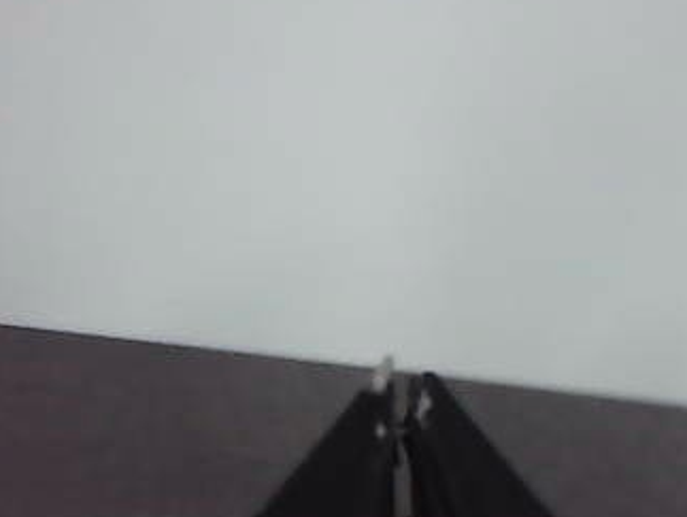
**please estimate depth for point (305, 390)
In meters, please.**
The camera is 0.838 m from point (305, 390).

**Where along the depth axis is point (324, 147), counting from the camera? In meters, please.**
0.785 m.

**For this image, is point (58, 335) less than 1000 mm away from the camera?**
yes

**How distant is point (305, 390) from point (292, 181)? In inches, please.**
Looks like 7.1 in.

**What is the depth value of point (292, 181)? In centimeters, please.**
79.2 cm from the camera.

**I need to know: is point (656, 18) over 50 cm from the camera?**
yes

